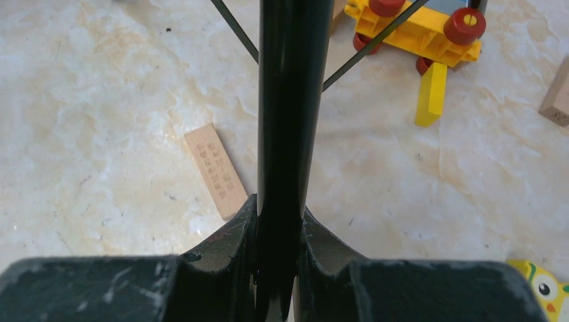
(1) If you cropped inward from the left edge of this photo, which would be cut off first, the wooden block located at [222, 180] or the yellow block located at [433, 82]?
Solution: The wooden block.
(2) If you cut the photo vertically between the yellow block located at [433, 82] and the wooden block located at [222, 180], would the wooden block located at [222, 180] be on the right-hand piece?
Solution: No.
